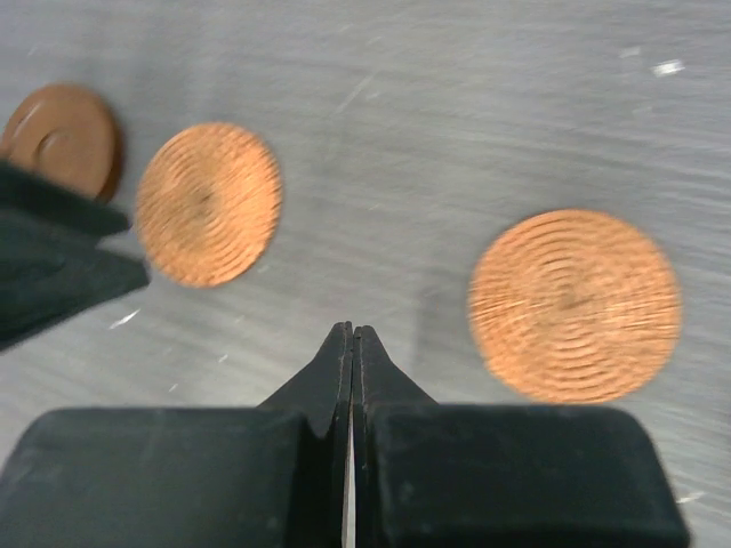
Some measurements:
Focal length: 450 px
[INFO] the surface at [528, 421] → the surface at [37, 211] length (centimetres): 27
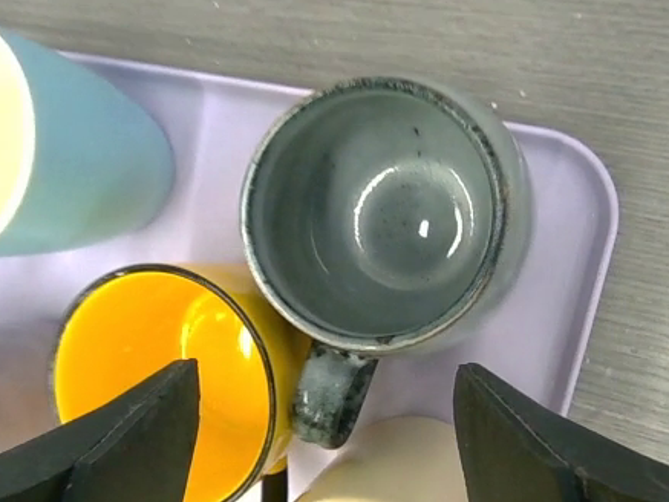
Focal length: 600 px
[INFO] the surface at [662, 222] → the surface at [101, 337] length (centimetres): 22
